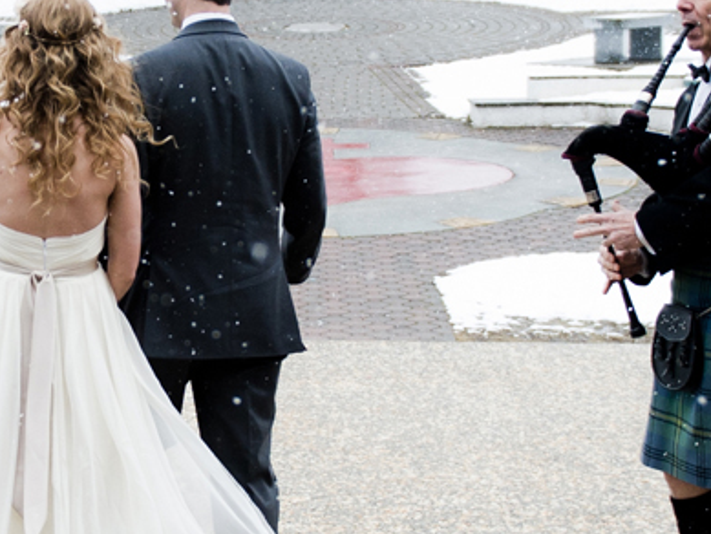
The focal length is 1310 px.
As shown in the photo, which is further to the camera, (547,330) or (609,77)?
(609,77)

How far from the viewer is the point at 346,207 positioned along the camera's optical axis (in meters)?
9.63

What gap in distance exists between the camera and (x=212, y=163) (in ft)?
10.7

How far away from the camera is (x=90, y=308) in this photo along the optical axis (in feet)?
10.1

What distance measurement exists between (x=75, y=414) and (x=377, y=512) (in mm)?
1667

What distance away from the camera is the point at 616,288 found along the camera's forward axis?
753 centimetres

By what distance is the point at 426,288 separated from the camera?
7.63 meters

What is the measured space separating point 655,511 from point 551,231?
4.51 metres

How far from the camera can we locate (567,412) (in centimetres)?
552

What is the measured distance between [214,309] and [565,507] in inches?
70.7

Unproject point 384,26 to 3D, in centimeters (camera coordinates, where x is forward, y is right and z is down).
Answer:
(2015, 45, -370)

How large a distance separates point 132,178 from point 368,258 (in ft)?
17.4

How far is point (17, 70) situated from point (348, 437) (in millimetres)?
2685

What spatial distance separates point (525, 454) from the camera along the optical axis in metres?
5.03

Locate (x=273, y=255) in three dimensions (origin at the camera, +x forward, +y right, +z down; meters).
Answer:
(3.39, -0.21, -0.03)

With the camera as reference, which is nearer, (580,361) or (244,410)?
(244,410)

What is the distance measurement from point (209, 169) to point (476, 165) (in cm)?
807

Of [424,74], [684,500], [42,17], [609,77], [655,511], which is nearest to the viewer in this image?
[42,17]

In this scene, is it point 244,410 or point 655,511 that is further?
point 655,511

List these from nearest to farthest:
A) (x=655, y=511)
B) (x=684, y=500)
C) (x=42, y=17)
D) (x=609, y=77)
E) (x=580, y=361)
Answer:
(x=42, y=17), (x=684, y=500), (x=655, y=511), (x=580, y=361), (x=609, y=77)

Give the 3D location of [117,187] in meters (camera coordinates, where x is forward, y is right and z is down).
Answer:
(3.03, -0.55, -0.18)

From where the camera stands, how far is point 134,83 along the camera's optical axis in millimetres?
3109

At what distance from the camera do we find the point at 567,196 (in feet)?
32.6
